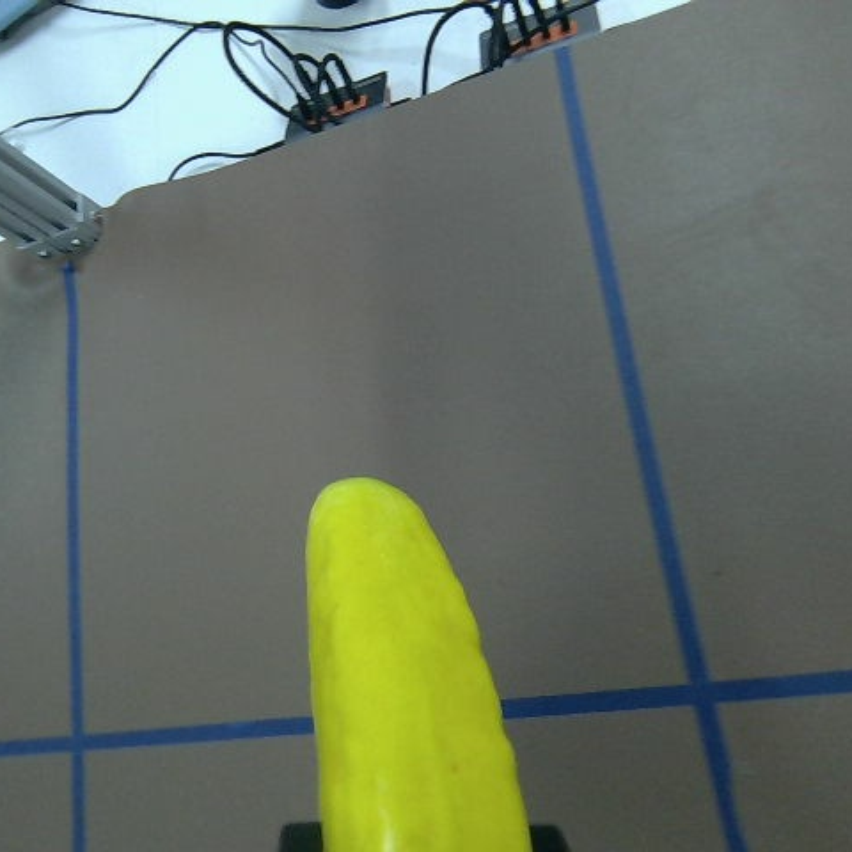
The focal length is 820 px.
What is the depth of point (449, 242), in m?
0.524
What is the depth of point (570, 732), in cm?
42.4
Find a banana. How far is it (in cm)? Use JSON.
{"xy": [418, 776], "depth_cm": 14.7}
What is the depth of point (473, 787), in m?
0.147
